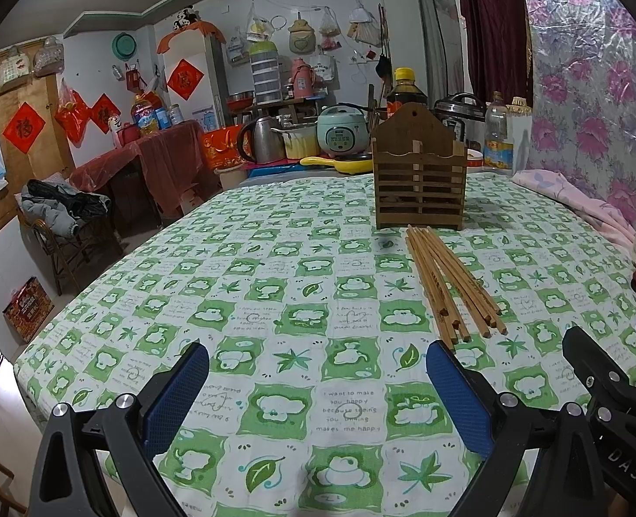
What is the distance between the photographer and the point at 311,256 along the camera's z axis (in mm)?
347

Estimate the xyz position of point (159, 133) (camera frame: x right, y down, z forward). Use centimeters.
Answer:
(-110.7, -88.8, 149.2)

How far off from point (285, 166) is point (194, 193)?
130.5 cm

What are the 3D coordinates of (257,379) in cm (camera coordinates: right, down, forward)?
(-4.5, 9.0, 18.1)

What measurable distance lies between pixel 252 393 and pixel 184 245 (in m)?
0.34

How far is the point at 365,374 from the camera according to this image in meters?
0.18

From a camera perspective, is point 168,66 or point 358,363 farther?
point 168,66

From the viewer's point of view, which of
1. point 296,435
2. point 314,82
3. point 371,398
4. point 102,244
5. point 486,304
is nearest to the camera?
point 296,435

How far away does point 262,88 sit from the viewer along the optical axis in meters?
1.95

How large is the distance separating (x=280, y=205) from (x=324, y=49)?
2.32m

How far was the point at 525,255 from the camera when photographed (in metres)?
0.29

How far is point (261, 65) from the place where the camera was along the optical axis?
1.81 m

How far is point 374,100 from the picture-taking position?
7.185 feet

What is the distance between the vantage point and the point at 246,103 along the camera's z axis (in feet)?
6.47

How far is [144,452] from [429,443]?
0.15 meters

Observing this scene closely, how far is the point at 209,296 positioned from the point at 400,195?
0.30 metres

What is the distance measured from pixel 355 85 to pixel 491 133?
191.5 centimetres

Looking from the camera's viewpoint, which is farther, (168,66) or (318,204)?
(168,66)

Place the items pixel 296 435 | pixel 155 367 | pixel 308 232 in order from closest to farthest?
1. pixel 296 435
2. pixel 155 367
3. pixel 308 232

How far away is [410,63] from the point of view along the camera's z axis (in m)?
1.78

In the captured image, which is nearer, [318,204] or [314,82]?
[318,204]

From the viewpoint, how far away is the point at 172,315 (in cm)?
25.4

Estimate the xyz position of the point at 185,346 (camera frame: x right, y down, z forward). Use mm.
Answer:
(-121, 80, 215)
